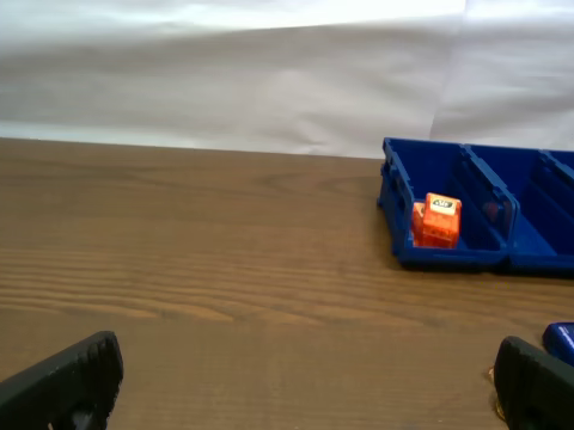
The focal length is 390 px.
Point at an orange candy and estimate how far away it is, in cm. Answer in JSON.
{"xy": [440, 221], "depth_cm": 39.0}
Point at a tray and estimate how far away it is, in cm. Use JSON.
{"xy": [500, 259], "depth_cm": 37.7}
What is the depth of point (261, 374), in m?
0.284
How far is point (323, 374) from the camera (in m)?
0.287
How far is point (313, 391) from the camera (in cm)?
27.5
